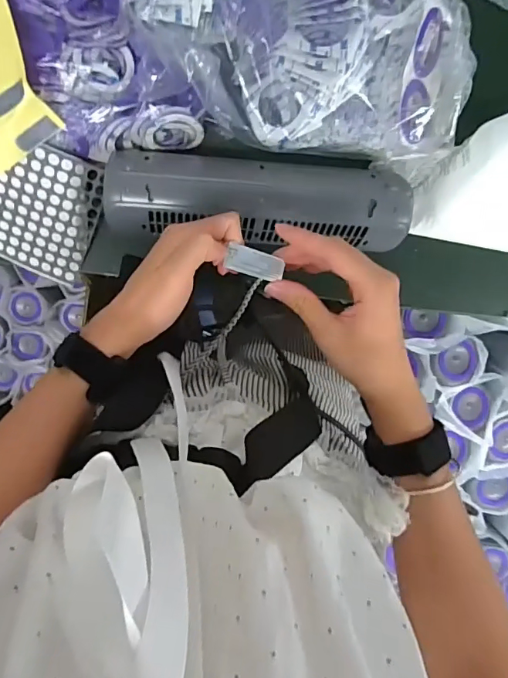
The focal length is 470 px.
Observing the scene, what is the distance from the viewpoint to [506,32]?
0.509 meters

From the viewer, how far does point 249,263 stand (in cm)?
34.7

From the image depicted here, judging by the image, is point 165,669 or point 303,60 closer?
point 165,669

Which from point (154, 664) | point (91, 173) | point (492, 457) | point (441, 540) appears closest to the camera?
point (154, 664)

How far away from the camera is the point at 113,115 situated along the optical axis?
1.443ft

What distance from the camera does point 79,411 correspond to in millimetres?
322

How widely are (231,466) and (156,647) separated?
0.559ft

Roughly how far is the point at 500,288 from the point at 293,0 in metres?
0.401

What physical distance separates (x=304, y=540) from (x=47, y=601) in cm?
11.7

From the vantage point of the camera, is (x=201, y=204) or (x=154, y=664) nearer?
(x=154, y=664)

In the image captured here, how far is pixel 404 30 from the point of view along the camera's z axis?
17.41 inches

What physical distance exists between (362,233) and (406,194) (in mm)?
57

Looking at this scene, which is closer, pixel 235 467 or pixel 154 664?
pixel 154 664

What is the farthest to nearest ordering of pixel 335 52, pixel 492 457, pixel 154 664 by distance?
1. pixel 492 457
2. pixel 335 52
3. pixel 154 664

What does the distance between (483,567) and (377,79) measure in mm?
426

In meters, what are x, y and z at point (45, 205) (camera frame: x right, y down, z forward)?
(-0.223, -0.144, 0.484)

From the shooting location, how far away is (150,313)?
32.2 cm

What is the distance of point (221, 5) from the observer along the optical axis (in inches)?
16.28

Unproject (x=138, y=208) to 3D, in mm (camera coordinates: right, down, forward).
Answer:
(-116, -131, 458)

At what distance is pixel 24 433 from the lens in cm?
30.3

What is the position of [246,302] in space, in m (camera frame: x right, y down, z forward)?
(-0.008, -0.035, 0.432)

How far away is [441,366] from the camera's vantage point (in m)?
0.740

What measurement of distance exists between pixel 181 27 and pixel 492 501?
0.791 m
